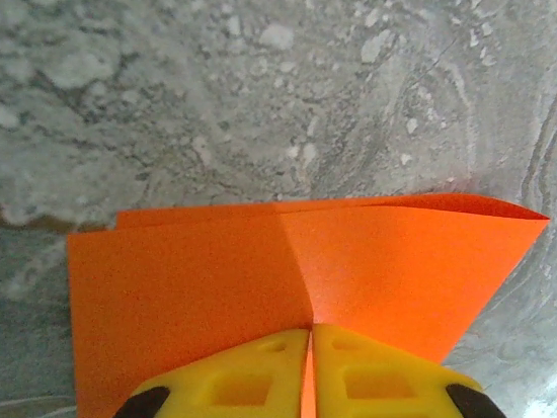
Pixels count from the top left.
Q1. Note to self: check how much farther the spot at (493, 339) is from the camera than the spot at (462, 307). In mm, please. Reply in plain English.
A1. Looks like 57 millimeters.

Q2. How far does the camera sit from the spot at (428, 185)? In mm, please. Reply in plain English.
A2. Roughly 81 millimeters.

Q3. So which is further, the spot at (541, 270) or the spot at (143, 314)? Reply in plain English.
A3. It's the spot at (541, 270).

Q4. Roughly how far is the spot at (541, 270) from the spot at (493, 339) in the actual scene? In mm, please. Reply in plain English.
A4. About 40 millimeters.

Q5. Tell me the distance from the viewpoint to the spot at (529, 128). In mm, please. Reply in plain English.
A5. Approximately 87 millimeters.

